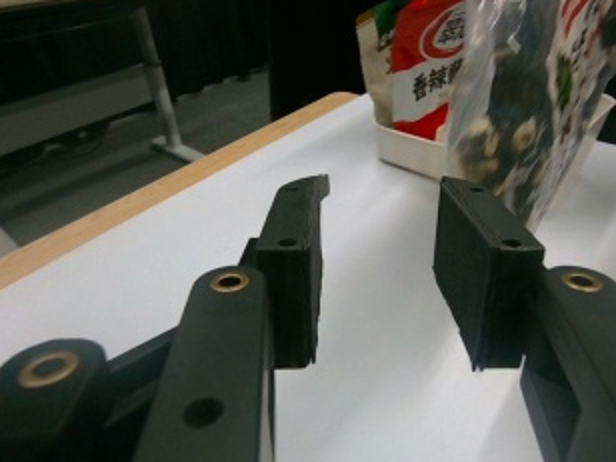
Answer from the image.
The camera's distance to the red packet near (x=433, y=77) comes out to 0.46 m.
Between the point at (x=297, y=455) and the red packet near (x=433, y=77), the distance is 0.39 m.
Relative to the camera, the point at (x=19, y=165) sits at a depth of 2.01 m.
